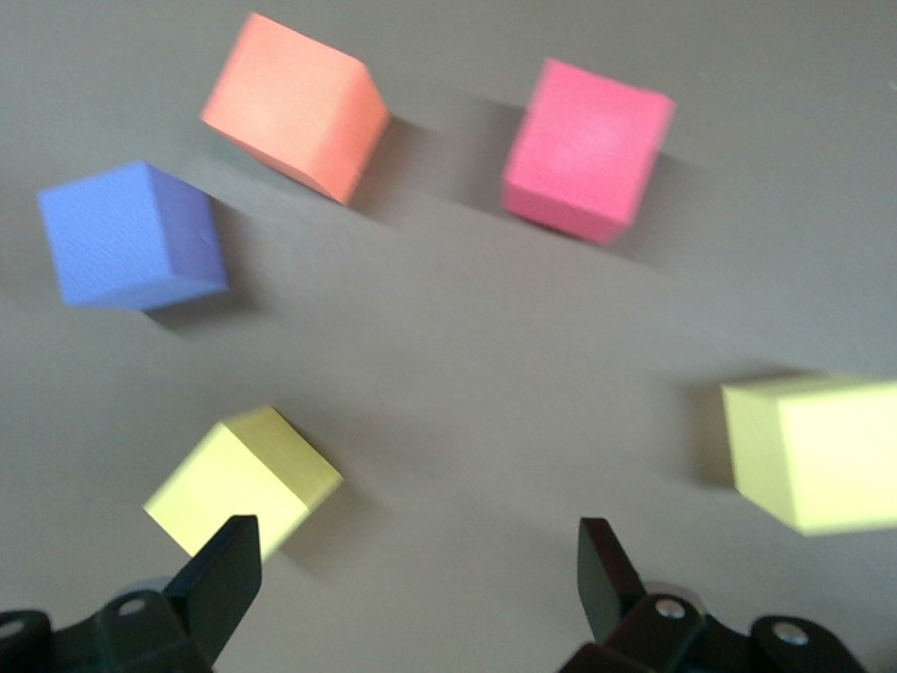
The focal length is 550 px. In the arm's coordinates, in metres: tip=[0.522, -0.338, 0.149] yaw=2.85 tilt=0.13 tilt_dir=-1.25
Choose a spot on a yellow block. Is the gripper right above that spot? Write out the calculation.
Yellow block: pixel (254, 466)
Spot straight below the gripper: (456, 453)
Offset right in the picture ≈ -0.097 m
Offset up in the picture ≈ 0.005 m (measured in the arm's xy plane; from this camera angle, the point appears below the landing spot)
Picture right, in the arm's axes = (cos(yaw), sin(yaw)) = (cos(2.85), sin(2.85)) = (-0.958, 0.287)
Picture up, in the arm's axes = (-sin(yaw), cos(yaw)) = (-0.287, -0.958)
Move = offset right · picture right + offset up · picture up = -0.097 · (-0.958, 0.287) + 0.005 · (-0.287, -0.958) = (0.091, -0.033) m
Goal = tip + move = (0.522, -0.338) + (0.091, -0.033) = (0.613, -0.371) m
Length of the move = √(0.091² + (-0.033)²) = 0.097 m
Lined up (within 0.02 m)? 0.097 ≥ 0.02, so no
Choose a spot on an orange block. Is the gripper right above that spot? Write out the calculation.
Orange block: pixel (297, 101)
Spot straight below the gripper: (456, 453)
Offset right in the picture ≈ -0.069 m
Offset up in the picture ≈ 0.183 m
Picture right, in the arm's axes = (cos(yaw), sin(yaw)) = (cos(2.85), sin(2.85)) = (-0.958, 0.287)
Picture up, in the arm's axes = (-sin(yaw), cos(yaw)) = (-0.287, -0.958)
Move = offset right · picture right + offset up · picture up = -0.069 · (-0.958, 0.287) + 0.183 · (-0.287, -0.958) = (0.014, -0.195) m
Goal = tip + move = (0.522, -0.338) + (0.014, -0.195) = (0.536, -0.533) m
Length of the move = √(0.014² + (-0.195)²) = 0.196 m
Lined up (within 0.02 m)? 0.196 ≥ 0.02, so no
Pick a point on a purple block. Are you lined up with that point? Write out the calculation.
Purple block: pixel (132, 237)
Spot straight below the gripper: (456, 453)
Offset right in the picture ≈ -0.157 m
Offset up in the picture ≈ 0.120 m
Picture right, in the arm's axes = (cos(yaw), sin(yaw)) = (cos(2.85), sin(2.85)) = (-0.958, 0.287)
Picture up, in the arm's axes = (-sin(yaw), cos(yaw)) = (-0.287, -0.958)
Move = offset right · picture right + offset up · picture up = -0.157 · (-0.958, 0.287) + 0.120 · (-0.287, -0.958) = (0.116, -0.160) m
Goal = tip + move = (0.522, -0.338) + (0.116, -0.160) = (0.638, -0.498) m
Length of the move = √(0.116² + (-0.160)²) = 0.198 m
Lined up (within 0.02 m)? 0.198 ≥ 0.02, so no
